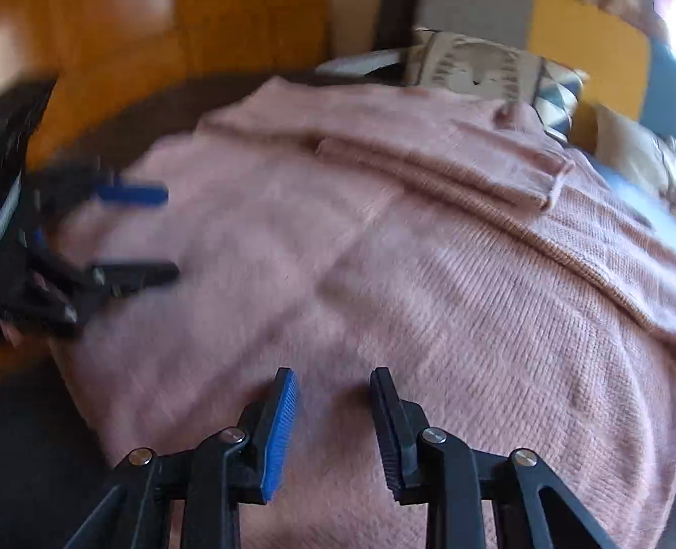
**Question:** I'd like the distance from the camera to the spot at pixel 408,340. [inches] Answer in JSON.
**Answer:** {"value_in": 5.2}

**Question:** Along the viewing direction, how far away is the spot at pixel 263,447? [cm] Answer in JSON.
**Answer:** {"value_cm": 6.9}

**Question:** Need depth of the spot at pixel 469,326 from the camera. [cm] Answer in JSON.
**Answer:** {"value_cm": 13.5}

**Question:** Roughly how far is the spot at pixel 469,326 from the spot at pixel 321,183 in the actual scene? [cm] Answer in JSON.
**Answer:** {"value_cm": 14.6}

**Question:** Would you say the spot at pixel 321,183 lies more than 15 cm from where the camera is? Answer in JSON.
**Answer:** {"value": true}

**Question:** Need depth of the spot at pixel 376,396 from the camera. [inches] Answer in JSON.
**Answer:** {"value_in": 3.8}

